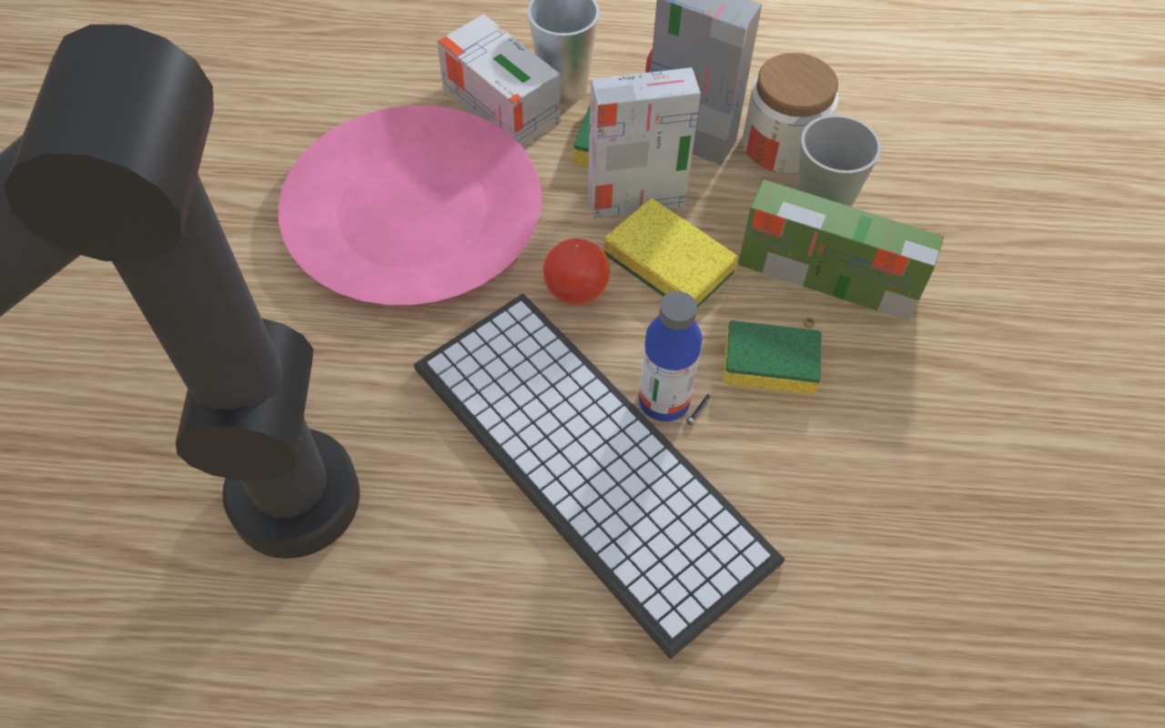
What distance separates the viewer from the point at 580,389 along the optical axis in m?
0.992

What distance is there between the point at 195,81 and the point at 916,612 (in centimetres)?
68.3

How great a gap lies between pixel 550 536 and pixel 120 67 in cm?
52.7

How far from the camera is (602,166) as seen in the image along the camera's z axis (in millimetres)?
1055

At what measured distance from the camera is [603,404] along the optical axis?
980 mm

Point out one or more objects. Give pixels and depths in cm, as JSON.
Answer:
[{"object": "sponge", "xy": [773, 357], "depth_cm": 99.9}, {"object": "bolt", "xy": [697, 410], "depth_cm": 99.0}]

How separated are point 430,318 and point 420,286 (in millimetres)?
33

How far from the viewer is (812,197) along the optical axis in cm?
102.3

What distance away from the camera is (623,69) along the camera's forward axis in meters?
1.240

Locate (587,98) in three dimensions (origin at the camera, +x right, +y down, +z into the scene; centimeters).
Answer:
(0.6, -29.9, 121.4)

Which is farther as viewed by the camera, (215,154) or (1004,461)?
(215,154)

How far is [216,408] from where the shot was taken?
744mm

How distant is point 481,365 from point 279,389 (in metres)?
0.265

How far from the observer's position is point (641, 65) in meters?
1.244

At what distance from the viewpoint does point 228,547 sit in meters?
0.919

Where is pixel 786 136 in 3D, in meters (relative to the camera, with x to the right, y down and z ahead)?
(0.210, -0.233, 1.106)

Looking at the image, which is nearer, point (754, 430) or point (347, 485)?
point (347, 485)

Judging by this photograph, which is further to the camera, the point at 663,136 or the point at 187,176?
the point at 663,136
